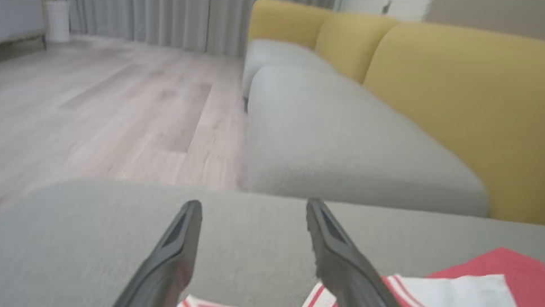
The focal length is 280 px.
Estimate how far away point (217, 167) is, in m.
1.187
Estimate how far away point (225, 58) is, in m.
3.218
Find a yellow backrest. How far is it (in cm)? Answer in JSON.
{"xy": [505, 95], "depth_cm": 70.3}
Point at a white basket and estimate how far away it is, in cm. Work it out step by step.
Position in the image: (56, 7)
Endpoints: (57, 0), (58, 42)
Apparent span = √((58 - 57)² + (42 - 0)²) = 42 px
Real span ≈ 36.3 cm
Distance = focal length × real span / apparent span = 280 × 36.3 / 42 = 242.0 cm
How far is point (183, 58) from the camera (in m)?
2.919
